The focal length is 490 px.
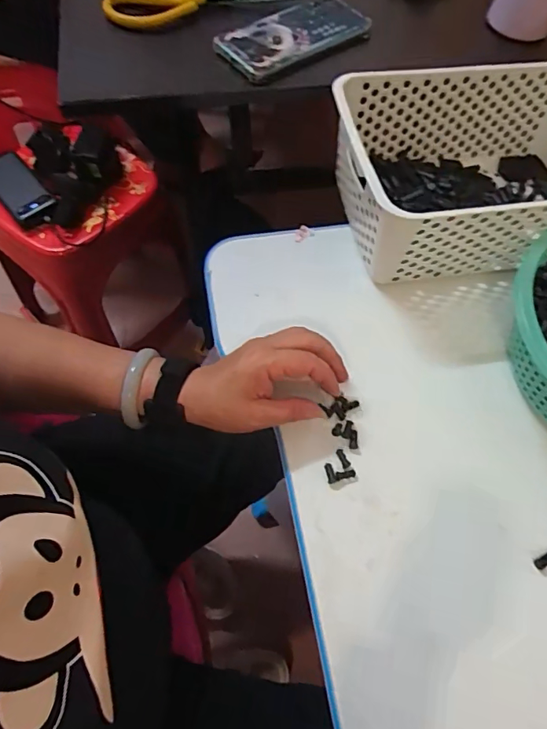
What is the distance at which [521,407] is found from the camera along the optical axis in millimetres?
445

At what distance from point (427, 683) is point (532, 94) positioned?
0.601 meters

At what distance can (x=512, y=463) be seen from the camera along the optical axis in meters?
0.426

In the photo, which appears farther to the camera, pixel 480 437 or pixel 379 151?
pixel 379 151

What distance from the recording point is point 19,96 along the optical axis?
1.044 m

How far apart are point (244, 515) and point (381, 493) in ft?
2.131

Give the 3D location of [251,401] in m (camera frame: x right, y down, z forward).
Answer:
(-0.017, 0.029, 0.384)

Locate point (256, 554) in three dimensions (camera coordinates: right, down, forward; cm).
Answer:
(-3.4, 38.4, 98.8)

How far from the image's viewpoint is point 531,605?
37.1 centimetres

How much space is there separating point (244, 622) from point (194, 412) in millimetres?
686

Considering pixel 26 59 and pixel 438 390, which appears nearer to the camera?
pixel 438 390

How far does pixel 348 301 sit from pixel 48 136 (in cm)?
69.8

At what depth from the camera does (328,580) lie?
37.9 centimetres

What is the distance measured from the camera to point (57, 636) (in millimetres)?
290

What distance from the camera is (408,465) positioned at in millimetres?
423

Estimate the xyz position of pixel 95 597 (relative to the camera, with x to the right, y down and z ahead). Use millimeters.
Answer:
(-119, 155, 327)

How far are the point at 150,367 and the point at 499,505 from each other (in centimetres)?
31.8

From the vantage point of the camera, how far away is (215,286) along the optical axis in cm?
51.9

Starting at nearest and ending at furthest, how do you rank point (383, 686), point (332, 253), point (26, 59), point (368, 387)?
1. point (383, 686)
2. point (368, 387)
3. point (332, 253)
4. point (26, 59)

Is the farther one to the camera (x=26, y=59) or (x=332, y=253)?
(x=26, y=59)

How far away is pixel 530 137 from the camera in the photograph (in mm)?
595

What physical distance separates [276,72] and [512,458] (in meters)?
0.444

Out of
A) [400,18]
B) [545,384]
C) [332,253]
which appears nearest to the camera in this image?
[545,384]
